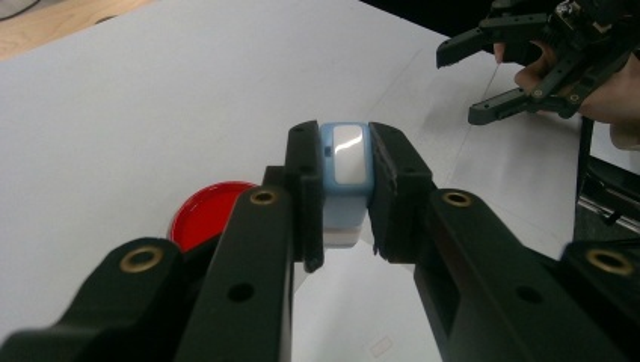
Seen from the camera, the red dish at pixel column 207, row 216 lies at a depth of 8.5 in.
The small light-blue block at pixel column 344, row 171 is at a depth of 4.0 in.
Straight-line distance, the small light-blue block at pixel column 344, row 171 to the red dish at pixel column 207, row 216: 5.6 in.
